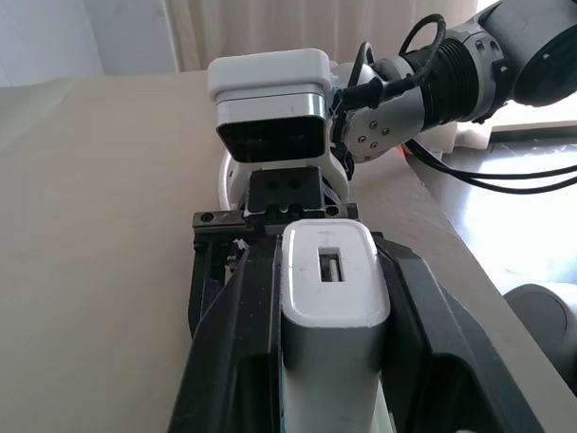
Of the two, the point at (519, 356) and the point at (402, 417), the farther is the point at (519, 356).
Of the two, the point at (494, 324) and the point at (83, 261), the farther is the point at (83, 261).
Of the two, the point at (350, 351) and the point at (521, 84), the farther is the point at (521, 84).
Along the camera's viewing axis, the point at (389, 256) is 3.3 in out.
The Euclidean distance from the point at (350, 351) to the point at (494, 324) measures 6.0 in.
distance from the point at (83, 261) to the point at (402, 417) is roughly 9.4 in
